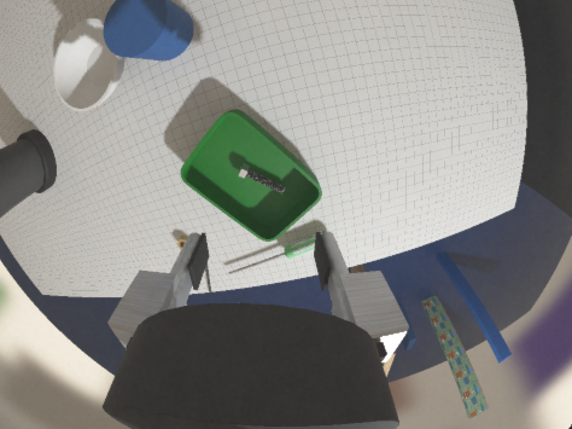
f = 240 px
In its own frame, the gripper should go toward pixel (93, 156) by 199 mm left and 30 mm up.
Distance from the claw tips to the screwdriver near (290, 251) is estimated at 132 mm.
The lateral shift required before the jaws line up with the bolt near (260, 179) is 4 mm left.
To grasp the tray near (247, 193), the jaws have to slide left.
